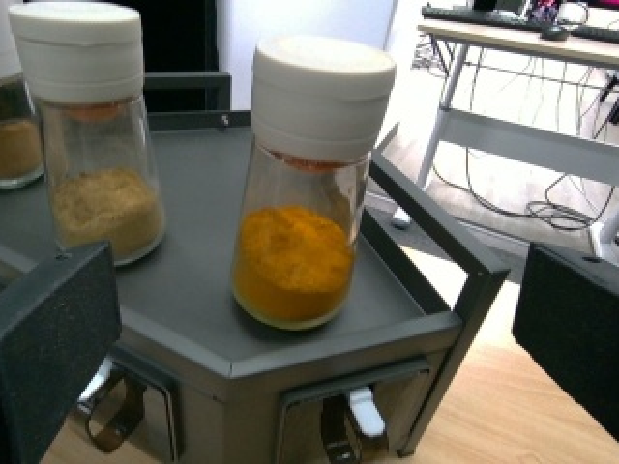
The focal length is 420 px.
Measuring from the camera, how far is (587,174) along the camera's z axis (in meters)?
1.754

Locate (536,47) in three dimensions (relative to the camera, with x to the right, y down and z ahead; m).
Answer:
(0.663, -0.542, 1.279)

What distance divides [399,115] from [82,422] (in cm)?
271.7

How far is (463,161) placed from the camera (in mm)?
2401

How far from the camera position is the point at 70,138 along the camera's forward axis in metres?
0.182

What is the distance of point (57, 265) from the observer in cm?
7.6

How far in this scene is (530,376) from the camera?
0.330 meters

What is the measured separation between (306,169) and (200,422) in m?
0.117

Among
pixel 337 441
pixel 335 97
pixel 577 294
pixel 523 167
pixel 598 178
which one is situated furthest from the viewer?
pixel 523 167

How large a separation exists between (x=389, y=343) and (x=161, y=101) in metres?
1.609

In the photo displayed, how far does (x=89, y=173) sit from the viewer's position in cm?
19.1

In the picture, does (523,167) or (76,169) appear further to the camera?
(523,167)

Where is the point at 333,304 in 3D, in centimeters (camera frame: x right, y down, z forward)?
(1.1, 3.4, 19.9)

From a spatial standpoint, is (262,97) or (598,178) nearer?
(262,97)

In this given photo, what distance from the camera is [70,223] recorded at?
203 millimetres

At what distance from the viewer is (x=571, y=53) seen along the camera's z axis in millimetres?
1248

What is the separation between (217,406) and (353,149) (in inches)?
4.46
